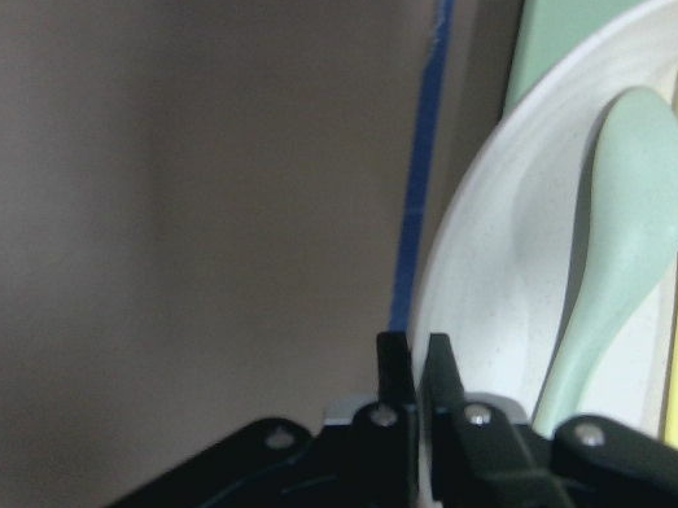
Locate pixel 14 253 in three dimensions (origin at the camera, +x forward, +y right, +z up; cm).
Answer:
(20.1, -10.4, 0.0)

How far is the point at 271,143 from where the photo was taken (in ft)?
0.729

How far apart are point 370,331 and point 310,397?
3.6 centimetres

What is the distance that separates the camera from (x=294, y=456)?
0.104m

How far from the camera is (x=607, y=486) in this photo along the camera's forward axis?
0.085 metres

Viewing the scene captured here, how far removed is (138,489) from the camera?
0.098 meters

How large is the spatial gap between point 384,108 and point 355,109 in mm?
12

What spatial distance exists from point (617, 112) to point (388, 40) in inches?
4.08

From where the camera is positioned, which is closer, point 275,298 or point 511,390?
point 511,390

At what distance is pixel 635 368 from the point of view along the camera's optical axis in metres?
0.184

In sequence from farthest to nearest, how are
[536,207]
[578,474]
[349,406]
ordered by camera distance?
[536,207] → [349,406] → [578,474]

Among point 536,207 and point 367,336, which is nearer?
point 536,207

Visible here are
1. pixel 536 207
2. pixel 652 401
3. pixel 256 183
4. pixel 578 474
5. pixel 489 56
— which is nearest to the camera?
pixel 578 474

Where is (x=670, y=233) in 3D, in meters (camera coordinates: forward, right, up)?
(0.159, 0.090, 0.005)

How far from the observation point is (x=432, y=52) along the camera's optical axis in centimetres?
23.6

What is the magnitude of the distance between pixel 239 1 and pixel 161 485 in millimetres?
164

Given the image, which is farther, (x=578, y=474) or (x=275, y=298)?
(x=275, y=298)

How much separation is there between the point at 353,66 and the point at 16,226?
128mm

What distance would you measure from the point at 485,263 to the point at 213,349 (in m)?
0.116

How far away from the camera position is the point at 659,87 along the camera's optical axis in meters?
0.160

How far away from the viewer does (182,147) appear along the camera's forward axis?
21.2 cm

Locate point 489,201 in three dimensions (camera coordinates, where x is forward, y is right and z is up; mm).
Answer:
(155, 39, 14)

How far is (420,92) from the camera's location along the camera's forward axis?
0.783 feet
